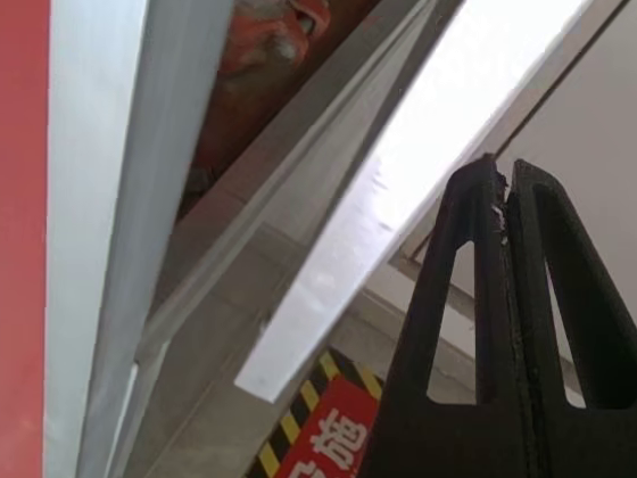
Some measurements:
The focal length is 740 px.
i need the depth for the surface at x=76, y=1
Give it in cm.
16.9
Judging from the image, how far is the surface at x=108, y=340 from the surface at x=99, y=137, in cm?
14.4
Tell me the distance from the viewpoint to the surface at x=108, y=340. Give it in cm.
32.7
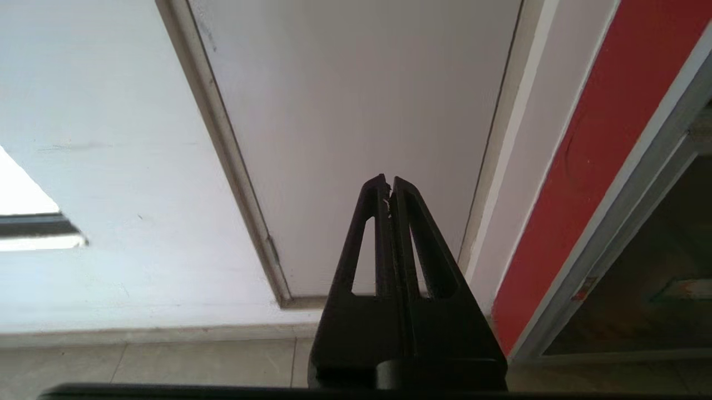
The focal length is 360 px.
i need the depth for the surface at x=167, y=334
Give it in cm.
124.5
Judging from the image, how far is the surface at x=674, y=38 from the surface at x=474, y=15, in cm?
25.5
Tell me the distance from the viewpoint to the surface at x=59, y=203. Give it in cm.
79.9
